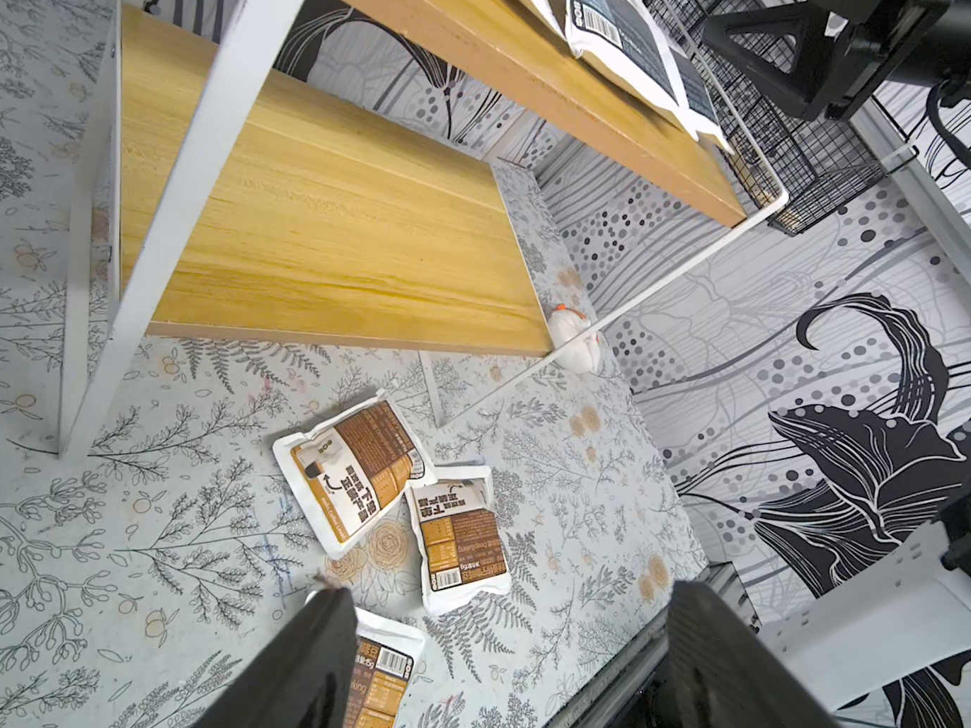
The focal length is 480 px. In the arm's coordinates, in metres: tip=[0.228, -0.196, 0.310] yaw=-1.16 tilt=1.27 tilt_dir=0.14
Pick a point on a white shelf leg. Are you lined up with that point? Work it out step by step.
White shelf leg: at (197, 158)
Where the gripper would land if lowered straight down: (157, 711)
Offset right in the image ≈ -0.088 m (measured parallel to the ground, though from here the point appears right of the landing spot)
Offset up in the image ≈ 0.101 m
Image right, in the arm's axes = (cos(yaw), sin(yaw)) = (cos(-1.16), sin(-1.16)) = (0.399, -0.917)
Image up, in the arm's axes = (-sin(yaw), cos(yaw)) = (0.917, 0.399)
Move = offset right · image right + offset up · image up = -0.088 · (0.399, -0.917) + 0.101 · (0.917, 0.399) = (0.058, 0.121) m
Target = tip + move = (0.228, -0.196) + (0.058, 0.121) = (0.286, -0.075) m
Length of the move = √(0.058² + 0.121²) = 0.134 m
Lined up (within 0.02 m)? 0.134 ≥ 0.02, so no
